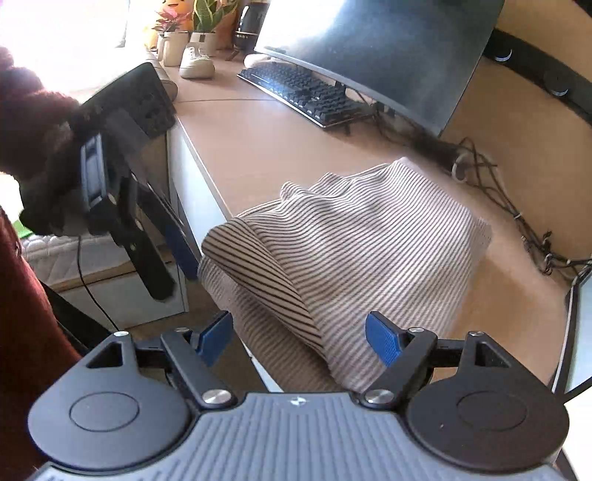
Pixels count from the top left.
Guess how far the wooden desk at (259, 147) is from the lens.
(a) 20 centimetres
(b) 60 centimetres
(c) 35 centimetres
c
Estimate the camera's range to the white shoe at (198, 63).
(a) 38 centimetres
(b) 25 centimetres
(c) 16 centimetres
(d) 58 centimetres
d
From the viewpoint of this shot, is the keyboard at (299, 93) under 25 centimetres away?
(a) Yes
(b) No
b
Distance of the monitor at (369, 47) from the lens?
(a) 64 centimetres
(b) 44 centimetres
b
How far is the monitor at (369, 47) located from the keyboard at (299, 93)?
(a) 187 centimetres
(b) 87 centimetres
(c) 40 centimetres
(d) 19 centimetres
d
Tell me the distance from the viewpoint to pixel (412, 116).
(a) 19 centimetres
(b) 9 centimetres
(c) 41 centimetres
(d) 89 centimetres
c
